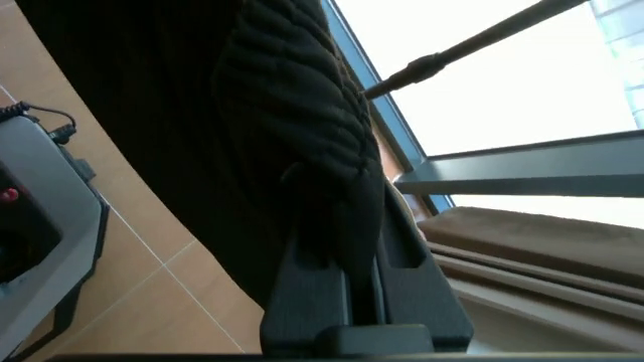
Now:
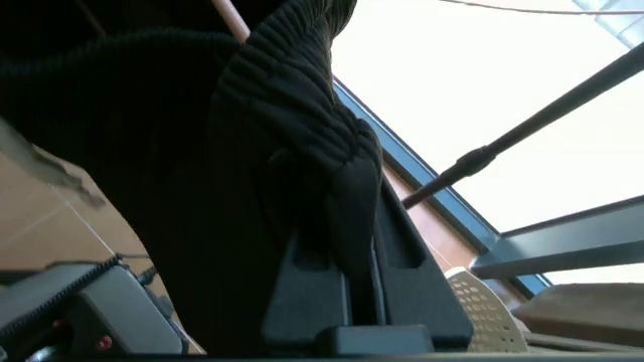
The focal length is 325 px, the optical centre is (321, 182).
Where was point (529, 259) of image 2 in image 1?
[443, 182]
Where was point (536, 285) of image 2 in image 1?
[442, 204]
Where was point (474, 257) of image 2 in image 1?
[399, 173]
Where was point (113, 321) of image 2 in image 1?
[18, 174]
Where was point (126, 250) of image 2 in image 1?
[35, 103]
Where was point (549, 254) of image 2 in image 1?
[460, 180]
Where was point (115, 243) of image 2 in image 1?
[19, 92]
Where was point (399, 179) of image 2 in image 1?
hidden
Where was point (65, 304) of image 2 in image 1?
out of view
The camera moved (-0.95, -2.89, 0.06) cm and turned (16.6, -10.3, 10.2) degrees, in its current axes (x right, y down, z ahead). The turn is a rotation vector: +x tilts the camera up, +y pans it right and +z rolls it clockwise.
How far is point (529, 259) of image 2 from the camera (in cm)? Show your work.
Match in image 1: (443, 182)
Lens distortion: small
Corrected for the turn = (443, 182) rotated by (-16.6, 10.3, -10.2) degrees = (528, 252)
Disparity in y = 252 − 259 = -7 px, too small to triangulate
Depth by eye ≈ 109.0 cm
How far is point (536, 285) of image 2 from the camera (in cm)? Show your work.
Match in image 1: (442, 204)
Lens distortion: small
Corrected for the turn = (442, 204) rotated by (-16.6, 10.3, -10.2) degrees = (535, 278)
Disparity in y = 278 − 285 = -7 px, too small to triangulate
Depth by eye ≈ 125.6 cm
